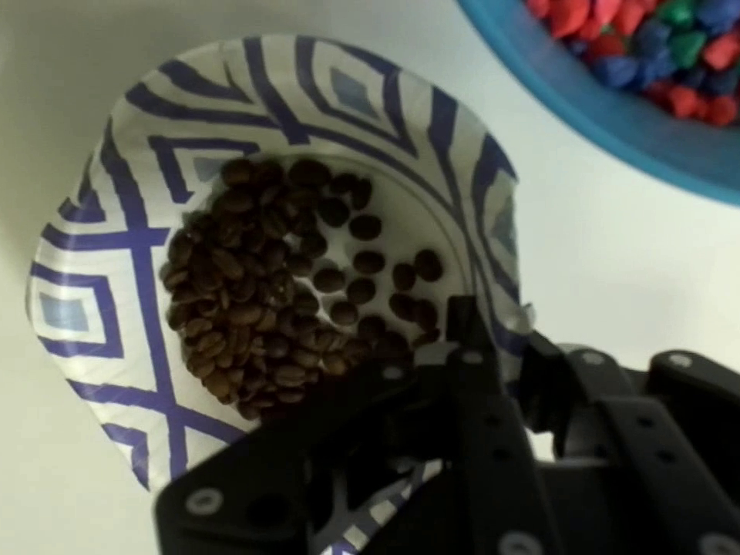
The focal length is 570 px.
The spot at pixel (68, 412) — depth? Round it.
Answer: 9 in
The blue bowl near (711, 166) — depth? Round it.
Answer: 4 in
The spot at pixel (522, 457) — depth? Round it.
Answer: 4 in
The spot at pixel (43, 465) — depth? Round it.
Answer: 9 in
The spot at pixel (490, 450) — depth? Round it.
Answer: 4 in
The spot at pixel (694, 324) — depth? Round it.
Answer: 7 in
